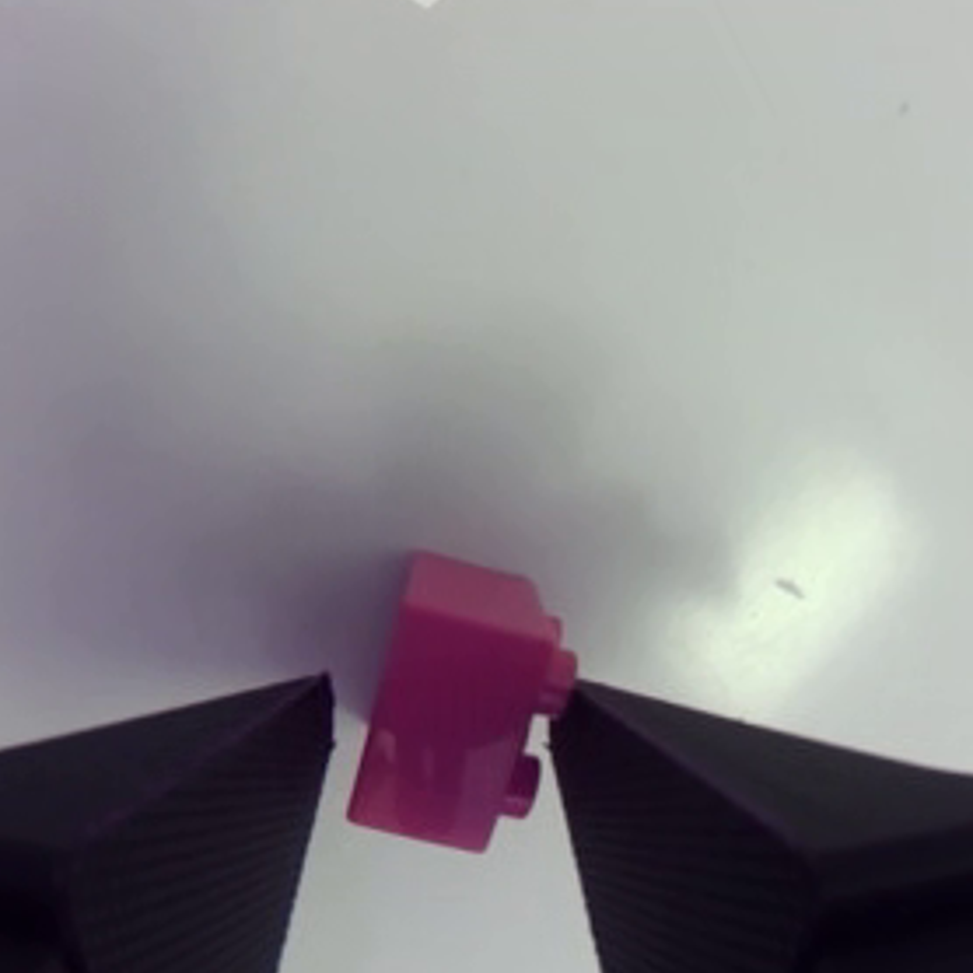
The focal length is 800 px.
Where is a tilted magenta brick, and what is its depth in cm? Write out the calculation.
Position in the image: (456, 708)
Endpoints: (381, 686), (530, 723)
Size in pixels = √((530 - 381)² + (723 - 686)²) = 154 px
Physical size ≈ 1.9 cm
Distance from the camera = focal length × physical size / size in pixels = 800 × 1.9 / 154 = 9.9 cm
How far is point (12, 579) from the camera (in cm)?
12.5
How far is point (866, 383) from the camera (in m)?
0.120
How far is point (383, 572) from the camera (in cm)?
12.4
